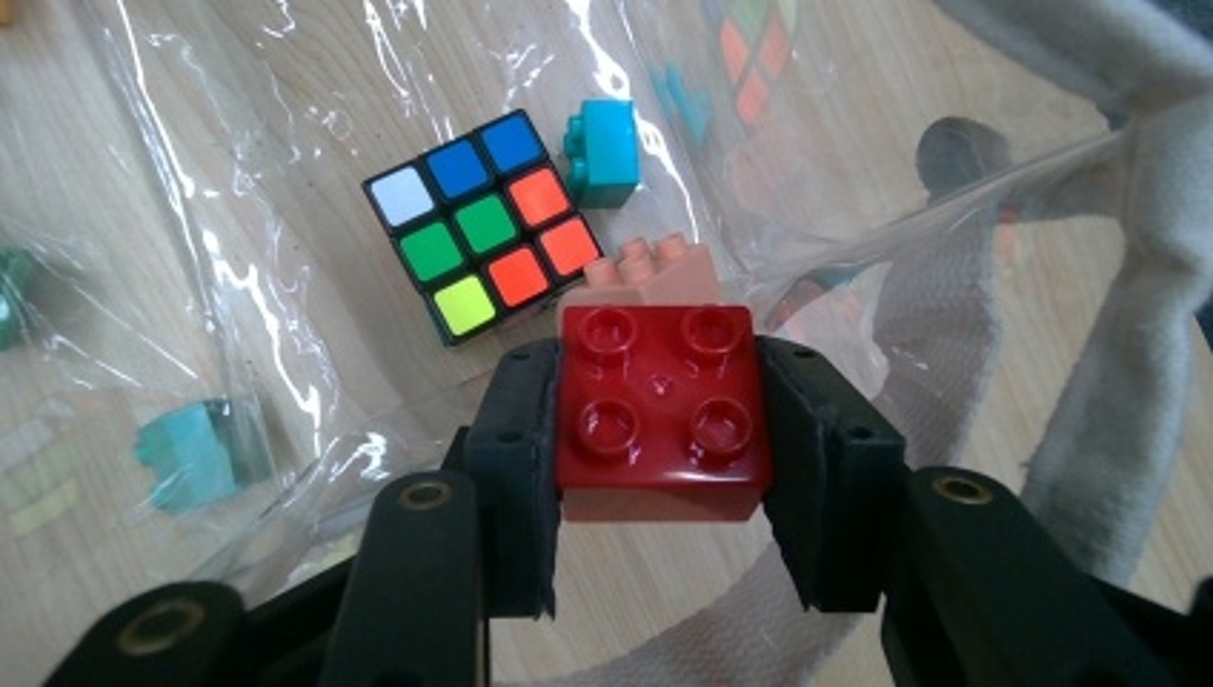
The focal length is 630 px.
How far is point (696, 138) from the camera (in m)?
0.27
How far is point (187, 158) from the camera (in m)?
0.23
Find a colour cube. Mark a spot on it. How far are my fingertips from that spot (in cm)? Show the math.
Where the fingertips would meet: at (655, 380), depth ≈ 11.2 cm
Colour cube: at (493, 241), depth ≈ 19.0 cm
Ahead = object depth - fingertip depth = 19.0 - 11.2 = 7.8 cm
Right of the fingertips ≈ -4.3 cm
Down from the fingertips ≈ -3.8 cm
Distance = √(ahead² + right² + down²) = √(7.8² + (-4.3)² + (-3.8)²) = 9.7 cm
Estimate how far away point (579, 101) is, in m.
0.26
